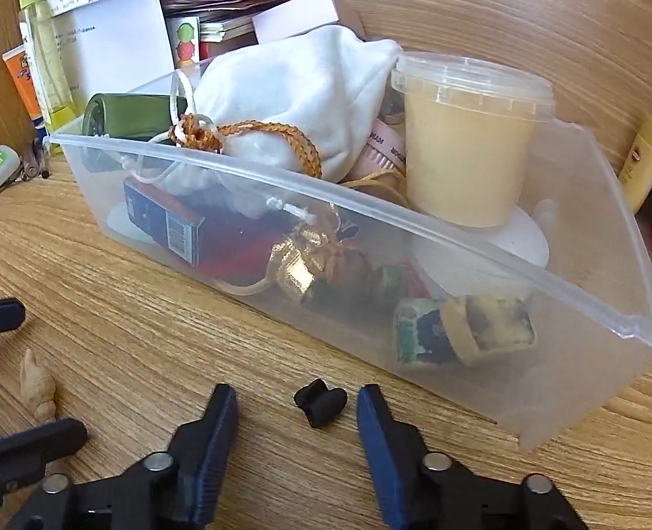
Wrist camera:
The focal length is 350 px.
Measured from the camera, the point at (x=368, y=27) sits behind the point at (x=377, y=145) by 122 mm.
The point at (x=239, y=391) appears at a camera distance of 125 mm.
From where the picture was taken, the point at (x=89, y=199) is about 161 mm away.
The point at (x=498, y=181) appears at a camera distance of 121 mm.
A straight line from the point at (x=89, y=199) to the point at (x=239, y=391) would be 135 mm long.
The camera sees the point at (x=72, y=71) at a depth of 254 mm.
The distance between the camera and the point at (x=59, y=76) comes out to 236 mm.
